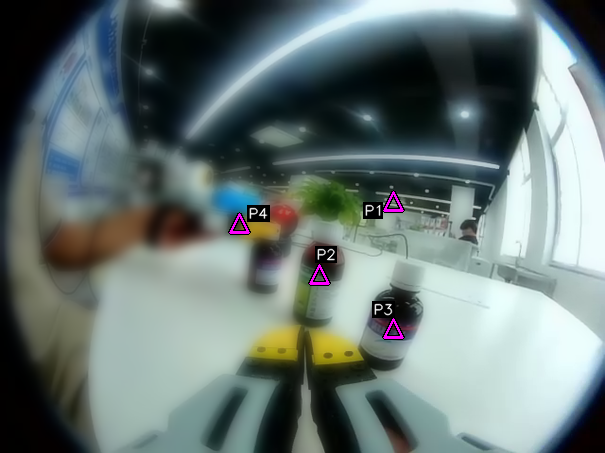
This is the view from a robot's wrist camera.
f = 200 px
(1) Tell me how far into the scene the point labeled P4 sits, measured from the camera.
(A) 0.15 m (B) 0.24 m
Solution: (B)
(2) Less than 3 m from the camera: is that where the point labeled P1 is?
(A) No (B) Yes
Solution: (A)
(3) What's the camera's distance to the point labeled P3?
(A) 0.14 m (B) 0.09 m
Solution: (A)
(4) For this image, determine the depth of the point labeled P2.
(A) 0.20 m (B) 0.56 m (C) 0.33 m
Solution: (A)
